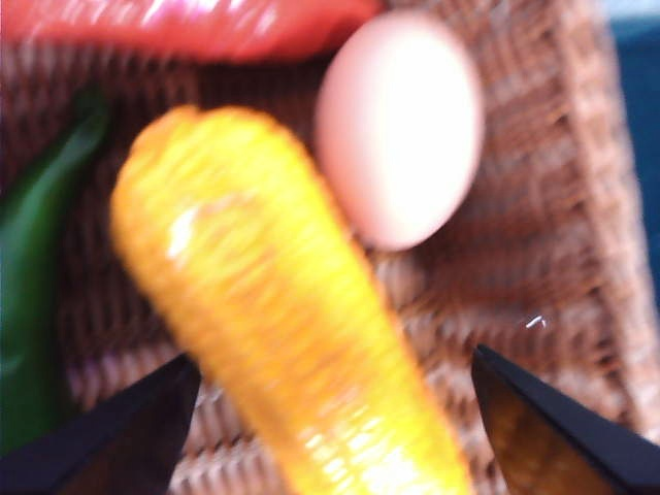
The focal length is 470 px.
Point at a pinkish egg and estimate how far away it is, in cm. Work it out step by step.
Position in the image: (400, 130)
Edge pixels: (351, 35), (453, 214)
Apparent size = √((453 − 351)² + (214 − 35)²) = 206 px
Actual size ≈ 5.5 cm
Distance = focal length × actual size / apparent size = 470 × 5.5 / 206 = 12.5 cm
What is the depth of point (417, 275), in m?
0.17
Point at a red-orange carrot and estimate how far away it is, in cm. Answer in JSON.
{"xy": [195, 26], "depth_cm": 11.6}
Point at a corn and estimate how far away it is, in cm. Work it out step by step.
Position in the image: (277, 341)
Edge pixels: (204, 374), (372, 272)
Apparent size = √((372 − 204)² + (374 − 272)²) = 197 px
Actual size ≈ 4.6 cm
Distance = focal length × actual size / apparent size = 470 × 4.6 / 197 = 11.0 cm
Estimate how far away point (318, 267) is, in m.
0.10
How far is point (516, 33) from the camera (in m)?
0.12
